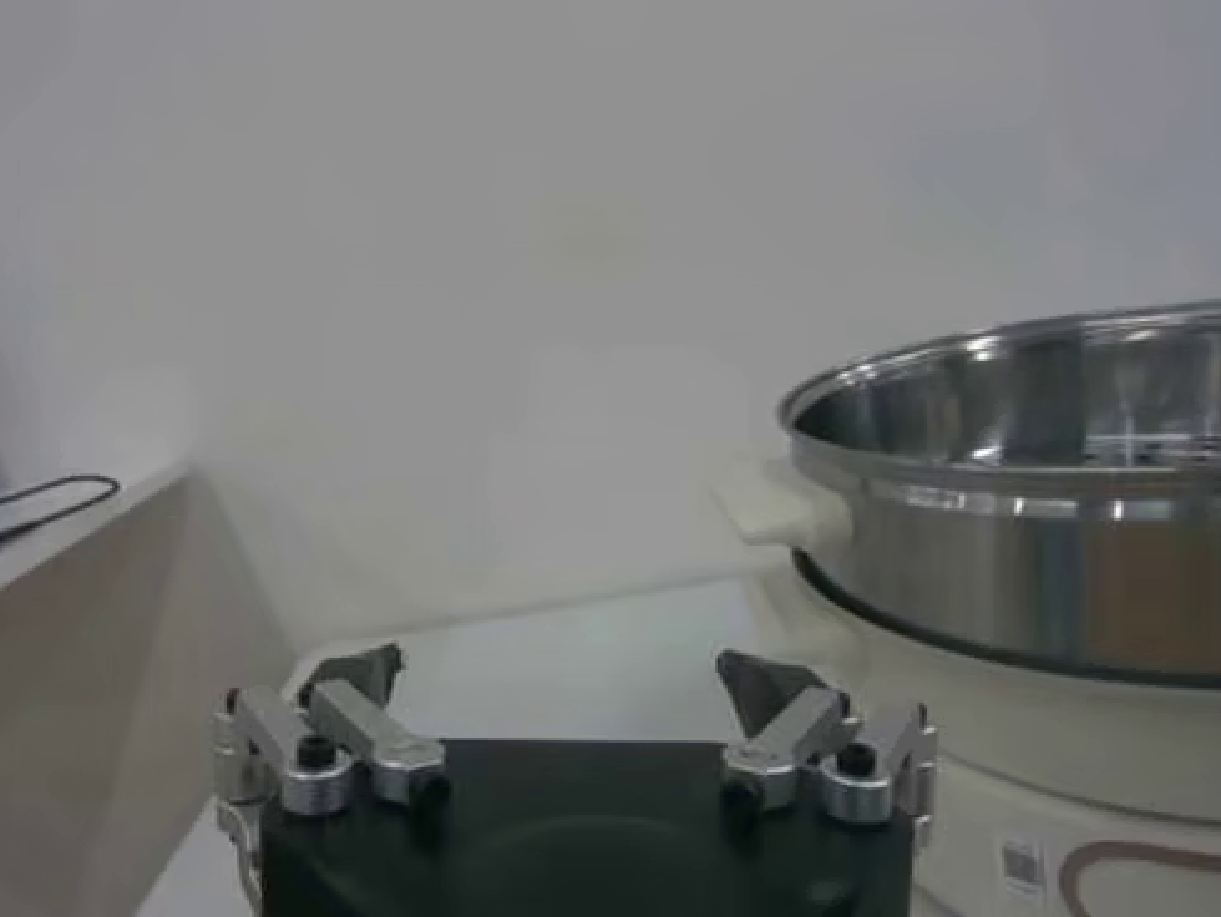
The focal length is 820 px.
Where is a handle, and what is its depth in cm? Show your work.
Location: (781, 512)
Opposite edges: (718, 504), (845, 504)
Size in the image = 845 - 718 = 127 px
Actual size ≈ 5.9 cm
Distance from the camera = focal length * actual size / size in the image = 820 * 5.9 / 127 = 38.1 cm
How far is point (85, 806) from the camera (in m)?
0.86
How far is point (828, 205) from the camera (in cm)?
67.1
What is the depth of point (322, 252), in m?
0.72
